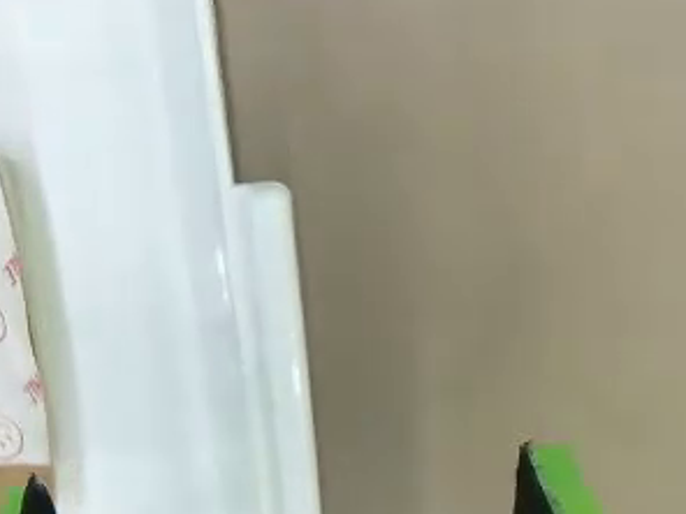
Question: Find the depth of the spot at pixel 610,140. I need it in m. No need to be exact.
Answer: 0.25 m

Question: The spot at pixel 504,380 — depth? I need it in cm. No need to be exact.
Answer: 27 cm

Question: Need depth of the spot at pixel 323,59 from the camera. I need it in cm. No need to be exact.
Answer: 24 cm

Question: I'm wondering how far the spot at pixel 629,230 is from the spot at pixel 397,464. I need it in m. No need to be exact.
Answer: 0.11 m

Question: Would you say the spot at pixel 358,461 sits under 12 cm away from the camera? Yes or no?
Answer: No

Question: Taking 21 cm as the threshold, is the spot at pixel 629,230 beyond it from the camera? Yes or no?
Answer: Yes

